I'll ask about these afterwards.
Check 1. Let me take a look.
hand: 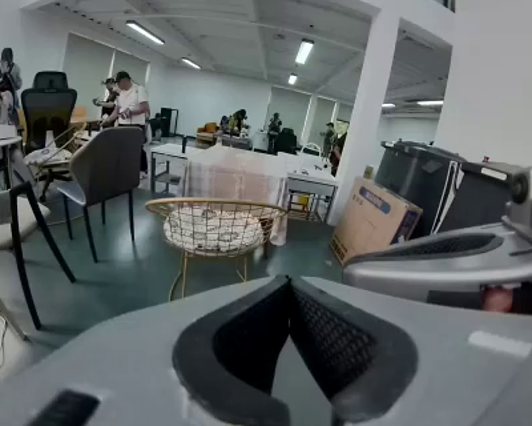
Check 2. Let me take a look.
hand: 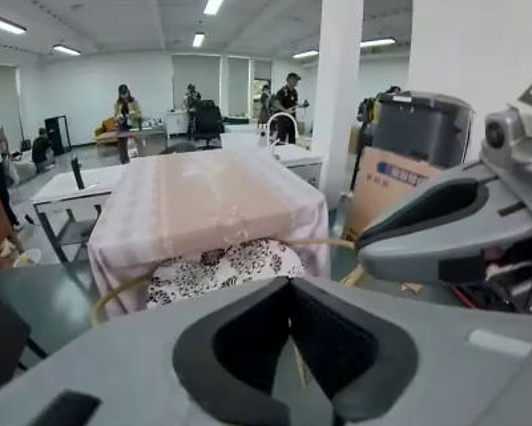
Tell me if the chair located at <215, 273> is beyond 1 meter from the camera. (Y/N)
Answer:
N.
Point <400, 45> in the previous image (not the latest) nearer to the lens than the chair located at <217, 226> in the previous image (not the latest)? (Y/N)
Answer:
N.
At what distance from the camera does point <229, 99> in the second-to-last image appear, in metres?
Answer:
5.38 meters.
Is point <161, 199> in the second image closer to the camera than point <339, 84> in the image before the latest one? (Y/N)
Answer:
Y.
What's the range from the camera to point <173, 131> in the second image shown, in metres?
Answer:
4.85 meters.
